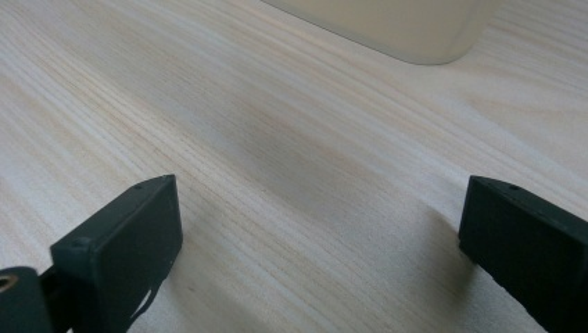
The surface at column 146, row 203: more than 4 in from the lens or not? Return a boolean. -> false
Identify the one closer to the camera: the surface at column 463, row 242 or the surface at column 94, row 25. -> the surface at column 463, row 242
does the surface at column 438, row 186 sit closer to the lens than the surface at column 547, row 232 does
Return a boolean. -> false
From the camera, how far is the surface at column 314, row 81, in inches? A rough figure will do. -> approx. 5 in
